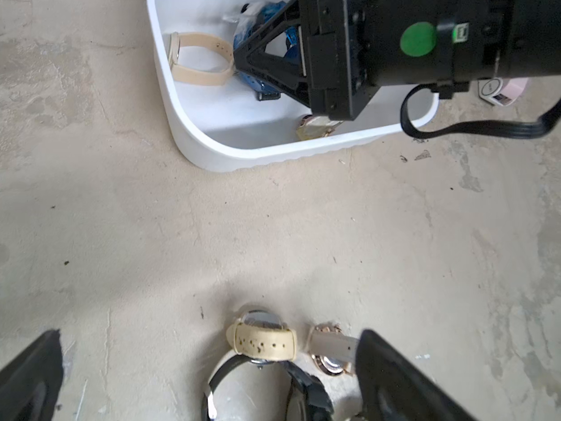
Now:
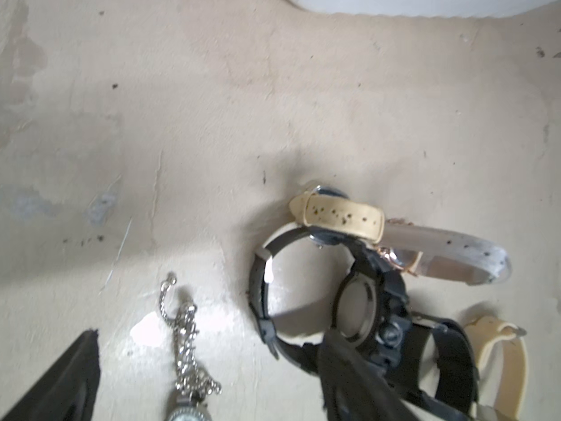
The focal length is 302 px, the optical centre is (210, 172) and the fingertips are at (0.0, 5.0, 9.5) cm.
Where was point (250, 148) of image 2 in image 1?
[186, 289]
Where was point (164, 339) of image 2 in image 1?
out of view
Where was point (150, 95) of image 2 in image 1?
[97, 263]
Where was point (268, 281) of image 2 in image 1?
[213, 417]
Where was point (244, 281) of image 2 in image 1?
[198, 419]
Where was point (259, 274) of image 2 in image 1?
[205, 410]
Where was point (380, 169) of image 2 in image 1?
[300, 281]
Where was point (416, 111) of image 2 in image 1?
[318, 226]
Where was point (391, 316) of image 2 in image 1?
out of view
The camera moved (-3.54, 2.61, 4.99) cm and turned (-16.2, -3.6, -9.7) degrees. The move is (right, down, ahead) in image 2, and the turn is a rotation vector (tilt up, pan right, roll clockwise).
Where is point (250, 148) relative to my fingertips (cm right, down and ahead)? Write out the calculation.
In image 1: (186, 289)
Lens distortion: small
Without the rotation = (186, 289) rotated by (16.2, 3.6, 9.7) degrees = (195, 195)
Shift in x = 195 − 250 = -55 px
Pixels from centre = 195 − 210 = -15 px
Depth = (focal length × move right − pixels from centre × move ahead) / shift = (302 × (-3.54) − (-15) × 4.99) / (-55) = (-1069.08 − (-74.85)) / (-55) = -994.23 / (-55) = 18.1 cm
Right of the camera = (x − centre x) × depth / focal length = (250 − 210) × 18.1 / 302 = 2.4 cm
Down from the camera = (y − centre y) × depth / focal length = (148 − 172) × 18.1 / 302 = -1.4 cm
Offset = (right, down, depth) − fingertips = (2.4, -1.4, 18.1) − (0.0, 5.0, 9.5) = (2.4, -6.4, 8.6) cm
Between the fingers? no
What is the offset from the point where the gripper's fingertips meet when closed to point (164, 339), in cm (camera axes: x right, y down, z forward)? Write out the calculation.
In image 1: out of view, so can't triangulate
Depth by eye ≈ 16.8 cm
Right of the camera ≈ -2.6 cm
Down from the camera ≈ 8.7 cm
Offset = (right, down, depth) − fingertips = (-2.6, 8.7, 16.8) − (0.0, 5.0, 9.5) = (-2.6, 3.7, 7.3) cm
Between the fingers? no
